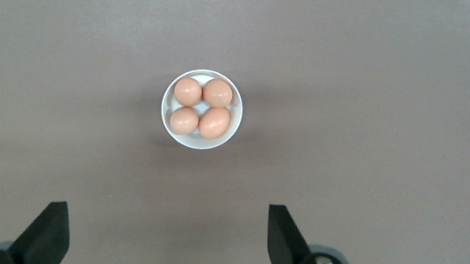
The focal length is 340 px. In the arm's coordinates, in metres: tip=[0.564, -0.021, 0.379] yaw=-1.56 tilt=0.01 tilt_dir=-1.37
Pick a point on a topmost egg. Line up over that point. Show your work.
Topmost egg: pixel (188, 88)
Where the gripper would land: (181, 102)
Offset right in the picture ≈ 0.010 m
Offset up in the picture ≈ 0.021 m
Picture right, in the arm's axes = (cos(yaw), sin(yaw)) = (cos(-1.56), sin(-1.56)) = (0.011, -1.000)
Picture up, in the arm's axes = (-sin(yaw), cos(yaw)) = (1.000, 0.011)
Move = offset right · picture right + offset up · picture up = 0.010 · (0.011, -1.000) + 0.021 · (1.000, 0.011) = (0.021, -0.010) m
Target = tip + move = (0.564, -0.021) + (0.021, -0.010) = (0.585, -0.031) m
Length of the move = √(0.021² + (-0.010)²) = 0.023 m
Lined up before the move (within 0.02 m)? 0.023 ≥ 0.02, so no
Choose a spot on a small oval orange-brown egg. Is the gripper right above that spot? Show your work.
Small oval orange-brown egg: pixel (213, 123)
Where the gripper would land: (181, 102)
Offset right in the picture ≈ 0.048 m
Offset up in the picture ≈ -0.033 m
Picture right, in the arm's axes = (cos(yaw), sin(yaw)) = (cos(-1.56), sin(-1.56)) = (0.011, -1.000)
Picture up, in the arm's axes = (-sin(yaw), cos(yaw)) = (1.000, 0.011)
Move = offset right · picture right + offset up · picture up = 0.048 · (0.011, -1.000) + (-0.033) · (1.000, 0.011) = (-0.032, -0.048) m
Target = tip + move = (0.564, -0.021) + (-0.032, -0.048) = (0.532, -0.069) m
Length of the move = √((-0.032)² + (-0.048)²) = 0.058 m
Lined up (within 0.02 m)? 0.058 ≥ 0.02, so no
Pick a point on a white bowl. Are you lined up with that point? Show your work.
White bowl: pixel (194, 141)
Where the gripper would land: (181, 102)
Offset right in the picture ≈ 0.019 m
Offset up in the picture ≈ -0.061 m
Picture right, in the arm's axes = (cos(yaw), sin(yaw)) = (cos(-1.56), sin(-1.56)) = (0.011, -1.000)
Picture up, in the arm's axes = (-sin(yaw), cos(yaw)) = (1.000, 0.011)
Move = offset right · picture right + offset up · picture up = 0.019 · (0.011, -1.000) + (-0.061) · (1.000, 0.011) = (-0.061, -0.020) m
Target = tip + move = (0.564, -0.021) + (-0.061, -0.020) = (0.503, -0.041) m
Length of the move = √((-0.061)² + (-0.020)²) = 0.064 m
Lined up (within 0.02 m)? 0.064 ≥ 0.02, so no
